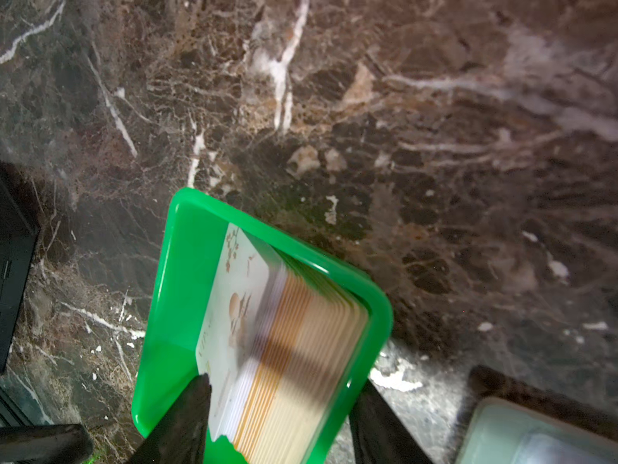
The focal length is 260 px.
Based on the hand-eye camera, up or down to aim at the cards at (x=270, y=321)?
Up
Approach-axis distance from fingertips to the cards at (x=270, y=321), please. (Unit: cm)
1.7 cm
